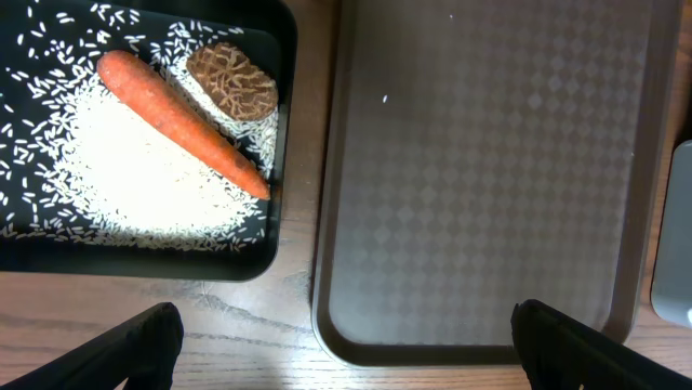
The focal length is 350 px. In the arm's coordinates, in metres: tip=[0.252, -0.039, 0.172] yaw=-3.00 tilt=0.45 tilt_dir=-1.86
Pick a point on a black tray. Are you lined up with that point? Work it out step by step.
Black tray: at (32, 250)
Going straight down, the gripper lands at: (300, 227)
Offset right in the picture: about -0.182 m
Offset up in the picture: about -0.013 m
Picture right, in the arm's axes = (cos(yaw), sin(yaw)) = (cos(-3.00), sin(-3.00)) = (-0.990, -0.141)
Picture up, in the arm's axes = (-sin(yaw), cos(yaw)) = (0.141, -0.990)
Move = offset right * picture right + offset up * picture up = -0.182 * (-0.990, -0.141) + (-0.013) * (0.141, -0.990) = (0.178, 0.039) m
Target = tip + move = (0.252, -0.039) + (0.178, 0.039) = (0.430, 0.000) m
Distance to move = sqrt(0.178^2 + 0.039^2) = 0.182 m
Lined up (within 0.02 m)? 0.182 >= 0.02, so no
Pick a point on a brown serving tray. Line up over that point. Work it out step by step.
Brown serving tray: at (487, 163)
Going straight down, the gripper lands at: (300, 227)
Offset right in the picture: about 0.157 m
Offset up in the picture: about 0.052 m
Picture right, in the arm's axes = (cos(yaw), sin(yaw)) = (cos(-3.00), sin(-3.00)) = (-0.990, -0.141)
Picture up, in the arm's axes = (-sin(yaw), cos(yaw)) = (0.141, -0.990)
Move = offset right * picture right + offset up * picture up = 0.157 * (-0.990, -0.141) + 0.052 * (0.141, -0.990) = (-0.148, -0.074) m
Target = tip + move = (0.252, -0.039) + (-0.148, -0.074) = (0.104, -0.113) m
Distance to move = sqrt((-0.148)^2 + (-0.074)^2) = 0.165 m
Already lined up (within 0.02 m)? 0.165 >= 0.02, so no
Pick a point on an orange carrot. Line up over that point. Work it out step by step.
Orange carrot: at (178, 125)
Going straight down, the gripper lands at: (300, 227)
Offset right in the picture: about -0.082 m
Offset up in the picture: about 0.072 m
Picture right, in the arm's axes = (cos(yaw), sin(yaw)) = (cos(-3.00), sin(-3.00)) = (-0.990, -0.141)
Picture up, in the arm's axes = (-sin(yaw), cos(yaw)) = (0.141, -0.990)
Move = offset right * picture right + offset up * picture up = -0.082 * (-0.990, -0.141) + 0.072 * (0.141, -0.990) = (0.091, -0.060) m
Target = tip + move = (0.252, -0.039) + (0.091, -0.060) = (0.343, -0.099) m
Distance to move = sqrt(0.091^2 + (-0.060)^2) = 0.109 m
Already lined up (within 0.02 m)? 0.109 >= 0.02, so no
